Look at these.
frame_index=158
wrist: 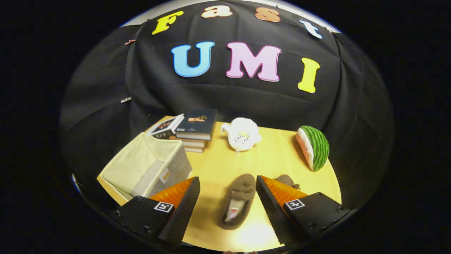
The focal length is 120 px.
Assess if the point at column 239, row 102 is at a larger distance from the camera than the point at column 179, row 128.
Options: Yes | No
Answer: Yes
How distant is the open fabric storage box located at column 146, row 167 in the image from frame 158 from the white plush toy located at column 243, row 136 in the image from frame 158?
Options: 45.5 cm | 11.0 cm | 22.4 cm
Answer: 45.5 cm
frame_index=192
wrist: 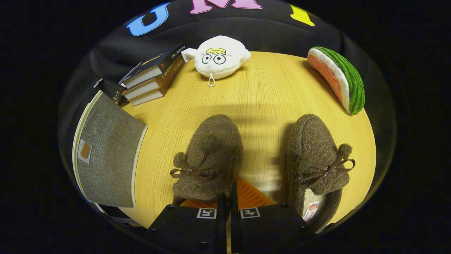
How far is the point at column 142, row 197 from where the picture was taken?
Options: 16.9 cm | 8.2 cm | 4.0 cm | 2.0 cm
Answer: 16.9 cm
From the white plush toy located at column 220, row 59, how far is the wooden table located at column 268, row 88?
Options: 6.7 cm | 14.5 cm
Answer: 14.5 cm
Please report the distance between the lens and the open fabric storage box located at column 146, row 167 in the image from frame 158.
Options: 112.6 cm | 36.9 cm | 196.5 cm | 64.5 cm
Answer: 36.9 cm
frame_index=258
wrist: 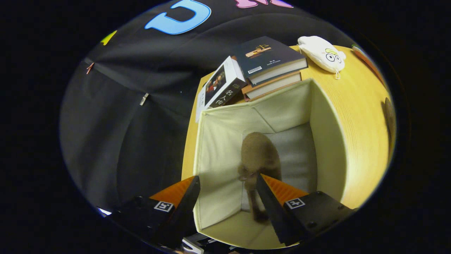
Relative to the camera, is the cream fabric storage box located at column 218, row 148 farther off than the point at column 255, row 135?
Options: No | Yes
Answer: No
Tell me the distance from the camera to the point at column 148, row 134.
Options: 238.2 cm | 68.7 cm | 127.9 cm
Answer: 68.7 cm
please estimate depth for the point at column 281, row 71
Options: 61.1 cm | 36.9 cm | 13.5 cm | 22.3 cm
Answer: 22.3 cm
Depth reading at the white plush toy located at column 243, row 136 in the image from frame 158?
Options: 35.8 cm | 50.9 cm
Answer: 50.9 cm
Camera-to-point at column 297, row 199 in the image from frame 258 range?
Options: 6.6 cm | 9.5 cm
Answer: 6.6 cm
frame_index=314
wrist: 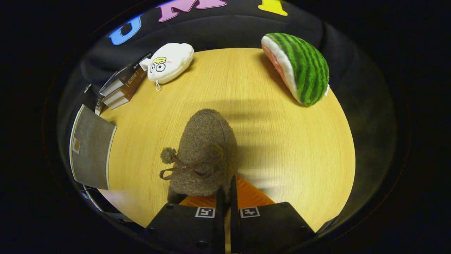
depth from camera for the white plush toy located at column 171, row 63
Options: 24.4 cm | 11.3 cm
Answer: 24.4 cm
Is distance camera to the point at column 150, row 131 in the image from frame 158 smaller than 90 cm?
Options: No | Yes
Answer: Yes
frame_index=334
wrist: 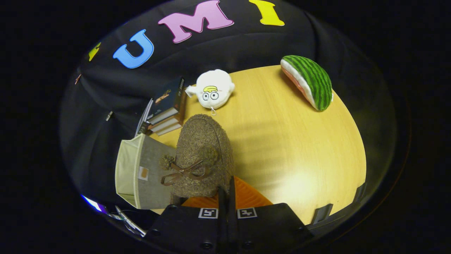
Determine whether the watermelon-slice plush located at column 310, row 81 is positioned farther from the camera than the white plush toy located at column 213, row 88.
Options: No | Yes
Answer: No
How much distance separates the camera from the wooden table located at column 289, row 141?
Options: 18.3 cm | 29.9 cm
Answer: 29.9 cm
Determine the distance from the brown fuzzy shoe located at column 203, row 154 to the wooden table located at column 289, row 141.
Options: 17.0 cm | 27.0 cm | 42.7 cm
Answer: 27.0 cm
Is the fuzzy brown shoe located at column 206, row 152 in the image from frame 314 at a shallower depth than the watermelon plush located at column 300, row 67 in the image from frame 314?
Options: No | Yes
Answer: Yes
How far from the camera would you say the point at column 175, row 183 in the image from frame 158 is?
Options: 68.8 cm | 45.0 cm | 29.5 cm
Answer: 29.5 cm
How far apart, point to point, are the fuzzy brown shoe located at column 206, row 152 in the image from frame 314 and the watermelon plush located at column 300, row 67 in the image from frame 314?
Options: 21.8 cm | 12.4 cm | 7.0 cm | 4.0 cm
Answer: 21.8 cm
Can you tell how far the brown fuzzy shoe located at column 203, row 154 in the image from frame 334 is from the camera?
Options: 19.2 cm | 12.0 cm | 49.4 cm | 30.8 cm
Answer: 12.0 cm
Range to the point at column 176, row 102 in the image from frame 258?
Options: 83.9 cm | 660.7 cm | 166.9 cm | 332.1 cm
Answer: 83.9 cm
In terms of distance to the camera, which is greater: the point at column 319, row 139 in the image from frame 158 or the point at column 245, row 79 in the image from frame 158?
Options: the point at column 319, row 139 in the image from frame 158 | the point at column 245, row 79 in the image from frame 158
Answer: the point at column 245, row 79 in the image from frame 158
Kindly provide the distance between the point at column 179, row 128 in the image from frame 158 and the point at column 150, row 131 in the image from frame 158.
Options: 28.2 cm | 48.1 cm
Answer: 28.2 cm
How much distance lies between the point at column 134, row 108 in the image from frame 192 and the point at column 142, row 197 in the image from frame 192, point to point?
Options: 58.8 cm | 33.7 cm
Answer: 33.7 cm
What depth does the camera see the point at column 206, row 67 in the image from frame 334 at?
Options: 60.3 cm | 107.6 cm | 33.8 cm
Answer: 60.3 cm
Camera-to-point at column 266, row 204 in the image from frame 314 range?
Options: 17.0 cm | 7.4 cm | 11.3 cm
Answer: 7.4 cm
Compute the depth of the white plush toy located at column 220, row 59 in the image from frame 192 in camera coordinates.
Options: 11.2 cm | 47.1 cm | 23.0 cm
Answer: 23.0 cm
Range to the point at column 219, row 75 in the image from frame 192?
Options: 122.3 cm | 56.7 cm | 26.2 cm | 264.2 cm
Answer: 26.2 cm
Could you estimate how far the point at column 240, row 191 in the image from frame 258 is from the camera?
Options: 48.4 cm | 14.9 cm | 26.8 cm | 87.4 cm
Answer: 26.8 cm
